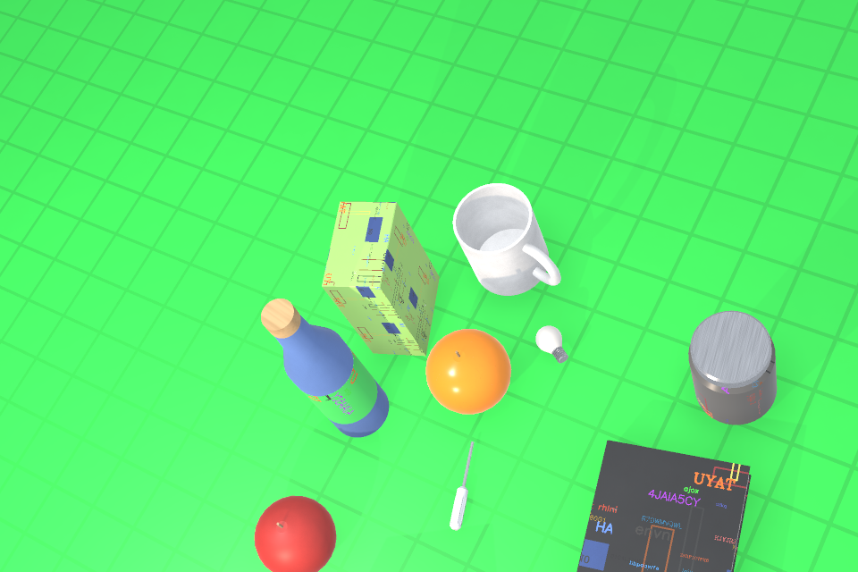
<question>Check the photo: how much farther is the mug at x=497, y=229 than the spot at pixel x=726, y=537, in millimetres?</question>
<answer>216</answer>
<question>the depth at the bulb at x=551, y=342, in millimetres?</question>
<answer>1200</answer>
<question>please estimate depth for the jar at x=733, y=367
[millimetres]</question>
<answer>1055</answer>
